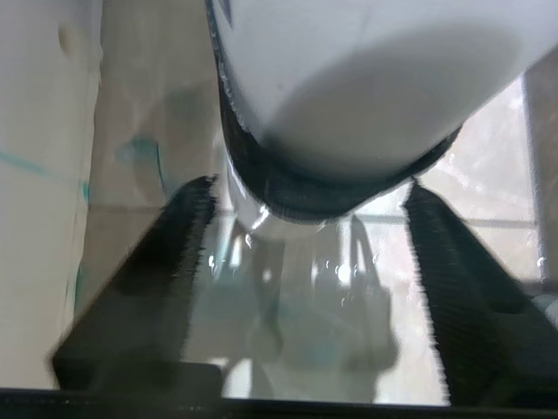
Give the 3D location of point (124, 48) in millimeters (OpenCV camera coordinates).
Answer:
(-116, -121, 274)

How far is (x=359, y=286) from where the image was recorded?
0.806ft

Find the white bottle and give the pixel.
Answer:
(365, 87)

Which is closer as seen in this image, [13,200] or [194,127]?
[13,200]

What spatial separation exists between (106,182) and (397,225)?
0.658 ft

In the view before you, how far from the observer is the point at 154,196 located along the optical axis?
0.25m

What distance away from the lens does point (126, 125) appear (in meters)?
0.26

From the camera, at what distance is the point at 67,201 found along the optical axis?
0.728 ft

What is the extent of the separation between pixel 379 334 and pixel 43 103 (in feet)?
0.80

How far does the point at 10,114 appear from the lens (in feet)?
0.58

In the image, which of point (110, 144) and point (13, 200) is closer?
point (13, 200)

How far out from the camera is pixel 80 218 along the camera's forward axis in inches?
9.18

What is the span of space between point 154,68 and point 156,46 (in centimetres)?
1.8

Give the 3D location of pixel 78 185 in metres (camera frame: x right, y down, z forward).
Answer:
(-0.129, -0.016, 0.235)

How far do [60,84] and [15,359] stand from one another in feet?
0.52

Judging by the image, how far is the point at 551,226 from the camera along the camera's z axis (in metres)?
0.26

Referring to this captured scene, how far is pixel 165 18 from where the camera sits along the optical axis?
0.28 m
